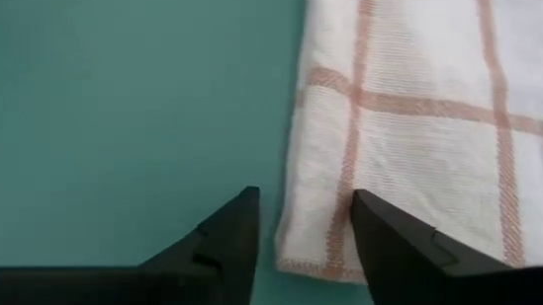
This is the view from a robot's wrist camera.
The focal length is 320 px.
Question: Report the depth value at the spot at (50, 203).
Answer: 0.104 metres

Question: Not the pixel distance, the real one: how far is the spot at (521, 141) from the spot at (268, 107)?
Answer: 0.108 metres

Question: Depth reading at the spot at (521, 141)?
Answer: 0.132 metres

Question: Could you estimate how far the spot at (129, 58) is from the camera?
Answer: 0.117 metres

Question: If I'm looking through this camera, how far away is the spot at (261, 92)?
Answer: 0.122 metres

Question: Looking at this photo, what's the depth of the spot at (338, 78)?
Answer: 0.127 metres

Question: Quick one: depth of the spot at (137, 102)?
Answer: 0.115 metres

